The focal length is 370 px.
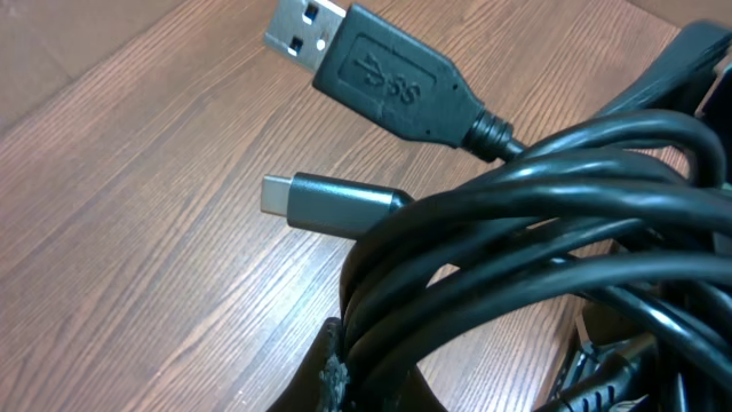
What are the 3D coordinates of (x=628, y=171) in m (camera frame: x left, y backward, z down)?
(-0.047, -0.066, -0.006)

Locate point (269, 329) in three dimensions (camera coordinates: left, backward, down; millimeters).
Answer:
(111, -419, 138)

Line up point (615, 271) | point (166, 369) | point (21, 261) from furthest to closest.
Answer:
point (21, 261)
point (166, 369)
point (615, 271)

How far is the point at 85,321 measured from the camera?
0.404 m

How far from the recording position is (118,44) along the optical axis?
0.549 meters

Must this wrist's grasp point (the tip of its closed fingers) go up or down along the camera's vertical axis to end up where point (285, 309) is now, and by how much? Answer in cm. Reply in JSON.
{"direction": "down", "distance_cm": 8.5}

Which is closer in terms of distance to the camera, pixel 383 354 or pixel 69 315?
pixel 383 354

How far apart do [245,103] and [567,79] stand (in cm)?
51.5

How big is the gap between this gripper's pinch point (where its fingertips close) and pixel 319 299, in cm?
35.4

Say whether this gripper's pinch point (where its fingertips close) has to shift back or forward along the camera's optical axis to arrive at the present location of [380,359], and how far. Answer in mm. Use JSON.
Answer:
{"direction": "back", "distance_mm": 21}

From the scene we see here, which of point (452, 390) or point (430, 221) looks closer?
point (430, 221)

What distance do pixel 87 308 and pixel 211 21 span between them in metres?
0.450

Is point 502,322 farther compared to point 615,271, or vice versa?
point 502,322

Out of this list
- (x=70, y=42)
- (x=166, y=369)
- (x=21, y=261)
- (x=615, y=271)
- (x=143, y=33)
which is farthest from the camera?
(x=143, y=33)

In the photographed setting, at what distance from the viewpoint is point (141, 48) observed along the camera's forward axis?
1.821ft

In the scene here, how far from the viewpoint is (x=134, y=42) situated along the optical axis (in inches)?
21.95

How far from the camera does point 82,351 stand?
393 mm

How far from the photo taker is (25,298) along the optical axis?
408mm

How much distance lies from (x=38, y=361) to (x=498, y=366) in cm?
49.7

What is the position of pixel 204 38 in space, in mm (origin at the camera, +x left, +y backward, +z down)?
(253, -573, -261)

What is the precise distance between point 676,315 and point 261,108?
1.748ft

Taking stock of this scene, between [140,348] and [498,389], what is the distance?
397mm

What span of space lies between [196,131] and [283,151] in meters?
0.124

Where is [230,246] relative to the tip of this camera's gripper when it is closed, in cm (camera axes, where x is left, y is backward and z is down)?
(16.5, -35.5, 1.5)

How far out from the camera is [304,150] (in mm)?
512

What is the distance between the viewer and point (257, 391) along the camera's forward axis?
1.290 ft

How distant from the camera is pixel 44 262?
42.4 cm
